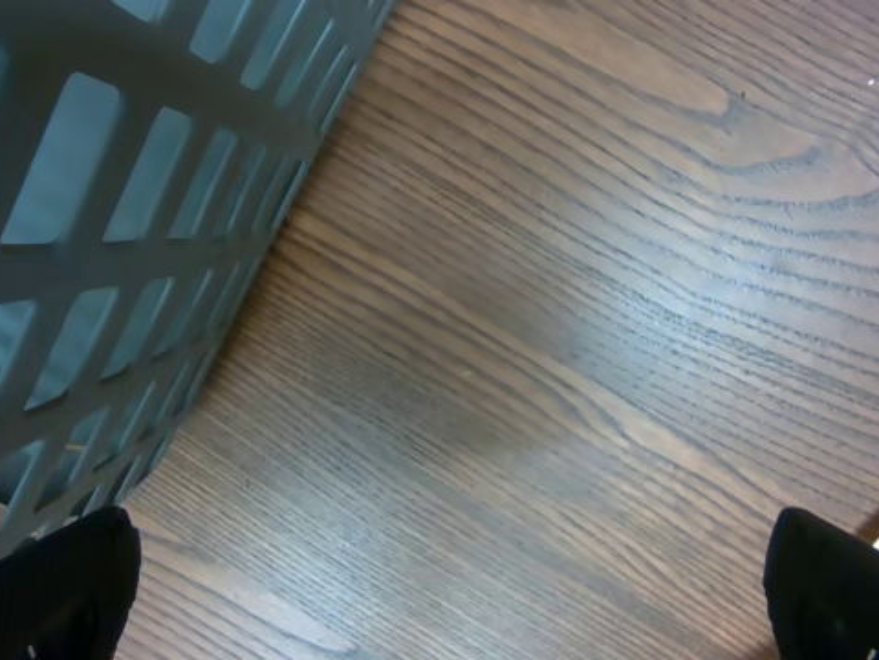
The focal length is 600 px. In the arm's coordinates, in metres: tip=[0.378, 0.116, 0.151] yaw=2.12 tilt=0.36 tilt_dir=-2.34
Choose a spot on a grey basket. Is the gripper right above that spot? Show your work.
Grey basket: pixel (44, 393)
Spot straight below the gripper: (477, 371)
Error right in the image ≈ -0.084 m
Error up in the image ≈ 0.018 m (measured in the arm's xy plane; from this camera angle, the point appears below the landing spot)
Image right, in the arm's axes = (cos(yaw), sin(yaw)) = (cos(2.12), sin(2.12)) = (-0.522, 0.853)
Image up, in the arm's axes = (-sin(yaw), cos(yaw)) = (-0.853, -0.522)
Move = error right × image right + error up × image up = -0.084 × (-0.522, 0.853) + 0.018 × (-0.853, -0.522) = (0.028, -0.081) m
New position = tip + move = (0.378, 0.116) + (0.028, -0.081) = (0.406, 0.035) m
Distance to move = √(0.028² + (-0.081)²) = 0.086 m
Lined up (within 0.02 m)? 0.086 ≥ 0.02, so no
